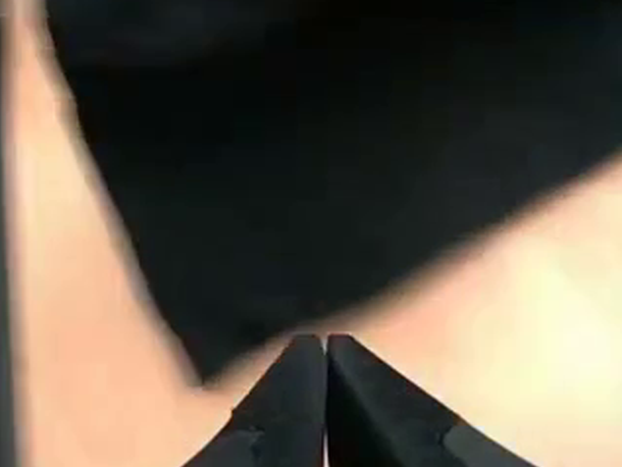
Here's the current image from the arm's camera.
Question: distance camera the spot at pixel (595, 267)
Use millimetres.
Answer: 170 mm

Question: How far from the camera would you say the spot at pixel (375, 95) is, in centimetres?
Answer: 20.8 cm

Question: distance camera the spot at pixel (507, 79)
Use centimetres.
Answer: 20.2 cm

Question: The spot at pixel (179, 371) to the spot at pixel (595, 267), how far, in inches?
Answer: 4.5 in

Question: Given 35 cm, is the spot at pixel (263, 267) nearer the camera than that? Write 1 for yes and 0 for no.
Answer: 1

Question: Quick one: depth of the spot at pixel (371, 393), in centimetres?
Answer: 8.2 cm

